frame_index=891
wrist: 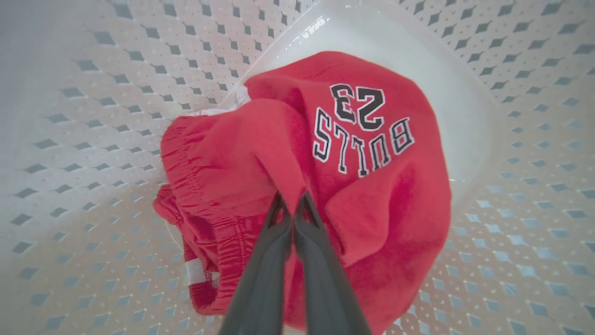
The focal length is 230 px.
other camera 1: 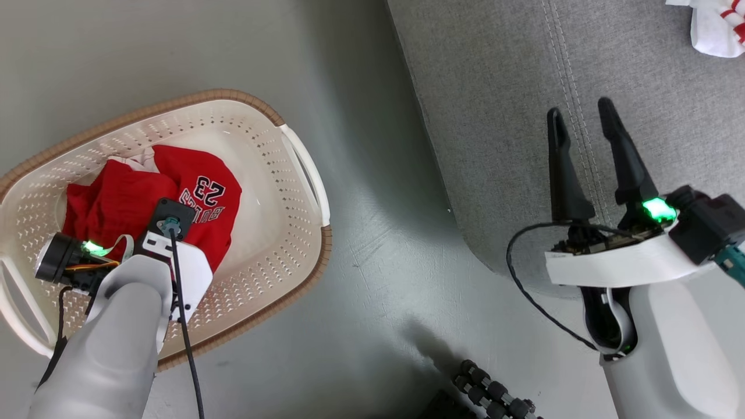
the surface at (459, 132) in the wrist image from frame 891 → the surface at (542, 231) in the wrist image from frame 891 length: 0.084 m.
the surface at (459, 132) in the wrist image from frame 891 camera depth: 0.176 m.
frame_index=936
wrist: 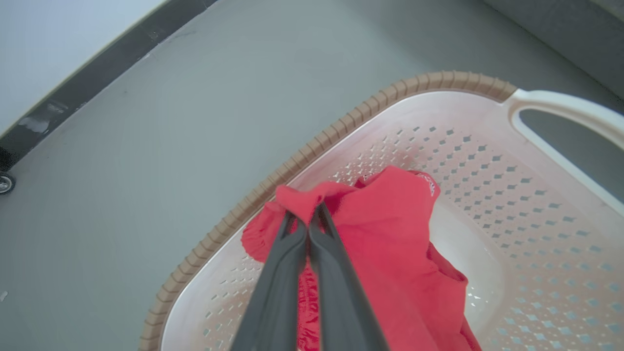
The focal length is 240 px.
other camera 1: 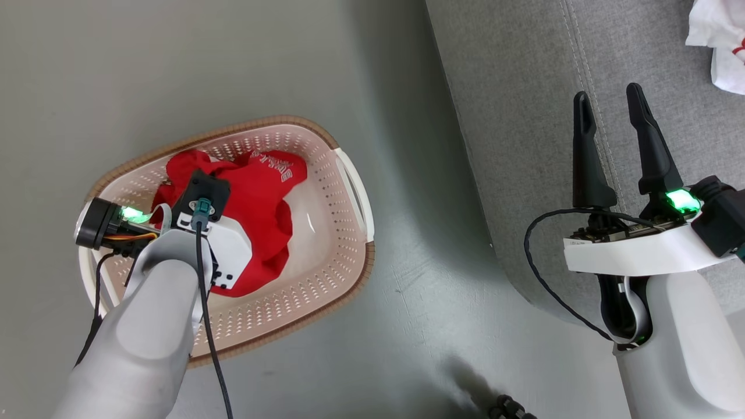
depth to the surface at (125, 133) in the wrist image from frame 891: 0.125 m.
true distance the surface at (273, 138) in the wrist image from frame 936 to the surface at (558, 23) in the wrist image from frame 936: 0.332 m.
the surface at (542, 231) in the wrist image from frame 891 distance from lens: 0.119 m.
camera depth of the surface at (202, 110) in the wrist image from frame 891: 0.164 m.
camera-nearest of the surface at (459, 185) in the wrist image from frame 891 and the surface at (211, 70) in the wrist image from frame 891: The surface at (211, 70) in the wrist image from frame 891.
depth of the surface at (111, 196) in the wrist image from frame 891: 0.144 m.
